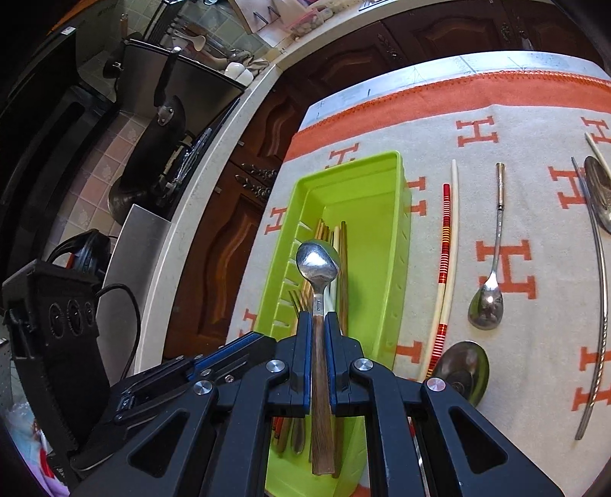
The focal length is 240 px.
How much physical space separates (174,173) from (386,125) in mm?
601

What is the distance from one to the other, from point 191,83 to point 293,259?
0.70 m

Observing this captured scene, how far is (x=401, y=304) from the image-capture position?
16.5 cm

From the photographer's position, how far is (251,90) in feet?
1.62

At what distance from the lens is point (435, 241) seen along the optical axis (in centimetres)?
17.3

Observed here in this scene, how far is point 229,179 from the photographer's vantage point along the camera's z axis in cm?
44.5

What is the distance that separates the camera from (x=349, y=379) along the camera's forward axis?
0.256 feet

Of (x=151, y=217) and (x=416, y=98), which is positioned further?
(x=151, y=217)

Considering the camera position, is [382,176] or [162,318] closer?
[382,176]

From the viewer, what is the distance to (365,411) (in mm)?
69

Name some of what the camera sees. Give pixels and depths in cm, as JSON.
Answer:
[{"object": "wooden-handled metal spoon", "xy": [317, 263], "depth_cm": 14.9}]

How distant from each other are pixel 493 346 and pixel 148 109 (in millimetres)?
1160

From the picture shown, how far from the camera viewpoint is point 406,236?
178 mm

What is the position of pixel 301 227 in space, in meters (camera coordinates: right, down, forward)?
(-0.015, -0.037, 0.243)

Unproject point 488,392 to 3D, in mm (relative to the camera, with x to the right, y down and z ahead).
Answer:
(114, 86, 107)

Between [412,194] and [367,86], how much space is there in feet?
0.95

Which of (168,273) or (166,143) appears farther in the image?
(166,143)

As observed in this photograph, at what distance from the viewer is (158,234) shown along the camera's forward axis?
0.37 m
